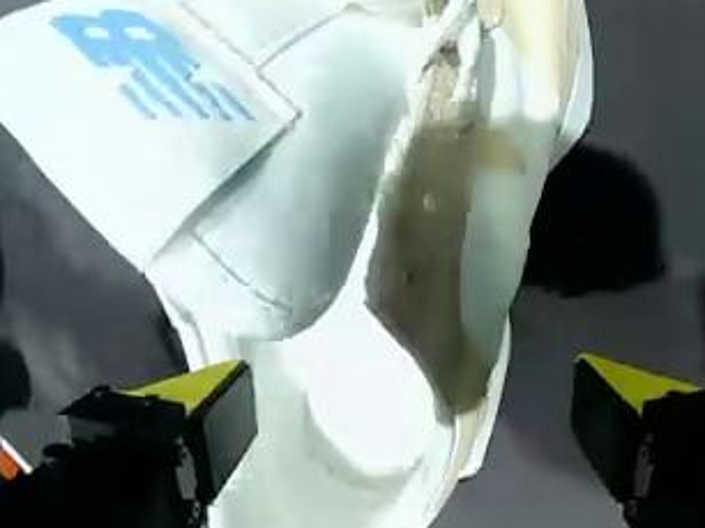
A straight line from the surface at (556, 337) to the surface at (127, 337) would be 24 centimetres long.
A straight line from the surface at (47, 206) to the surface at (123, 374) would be 13 centimetres long.
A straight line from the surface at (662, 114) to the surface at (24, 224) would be 41 centimetres long.
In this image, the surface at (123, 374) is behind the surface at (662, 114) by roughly 14 centimetres.
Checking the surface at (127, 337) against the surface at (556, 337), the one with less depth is the surface at (556, 337).
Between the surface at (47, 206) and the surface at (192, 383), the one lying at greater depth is the surface at (47, 206).
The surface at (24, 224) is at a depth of 32 centimetres.
